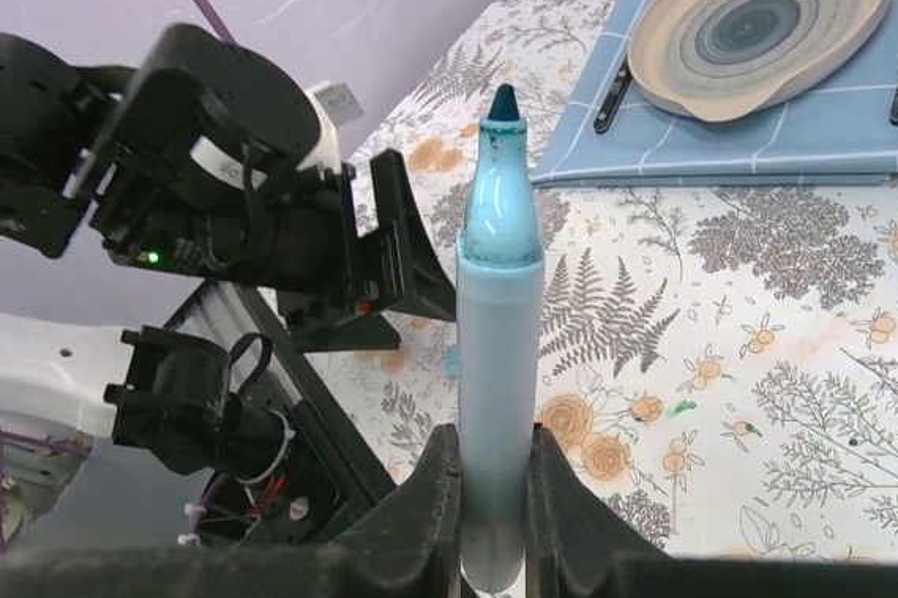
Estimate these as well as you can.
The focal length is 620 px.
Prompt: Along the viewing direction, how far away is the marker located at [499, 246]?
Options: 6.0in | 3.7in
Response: 3.7in

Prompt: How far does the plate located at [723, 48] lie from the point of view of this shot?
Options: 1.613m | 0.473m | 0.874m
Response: 0.473m

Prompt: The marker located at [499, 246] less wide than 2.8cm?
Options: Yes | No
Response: Yes

